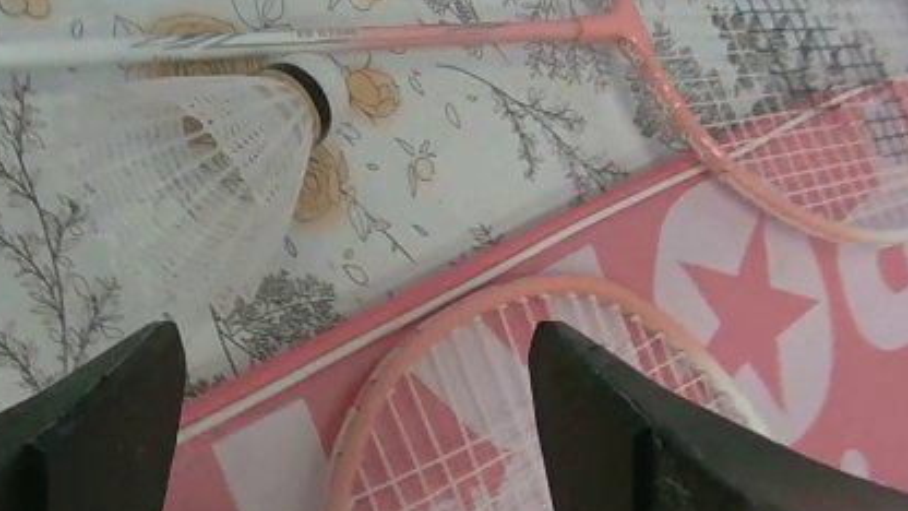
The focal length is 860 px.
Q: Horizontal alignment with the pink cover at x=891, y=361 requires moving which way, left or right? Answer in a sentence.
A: The pink cover at x=891, y=361 is positioned to the gripper's right.
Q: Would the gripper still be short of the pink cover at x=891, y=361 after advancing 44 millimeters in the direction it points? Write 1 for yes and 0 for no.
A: 1
